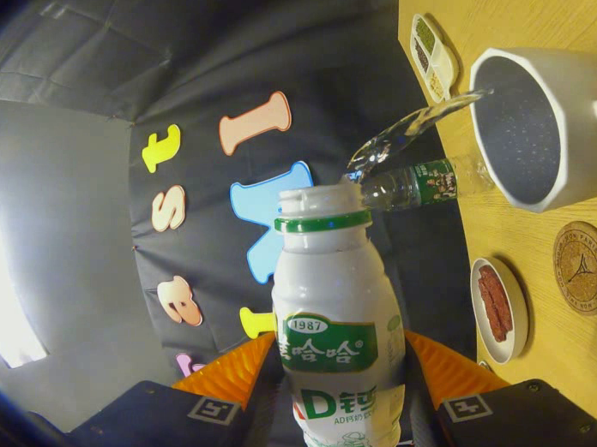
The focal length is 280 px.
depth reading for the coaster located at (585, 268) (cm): 14.3
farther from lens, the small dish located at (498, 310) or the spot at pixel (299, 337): small dish located at (498, 310)
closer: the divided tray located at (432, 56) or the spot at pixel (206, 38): divided tray located at (432, 56)
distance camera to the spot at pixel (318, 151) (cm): 78.5
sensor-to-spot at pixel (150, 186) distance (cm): 107.4
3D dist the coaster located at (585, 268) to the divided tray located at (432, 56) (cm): 44.8
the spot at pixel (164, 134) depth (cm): 102.4
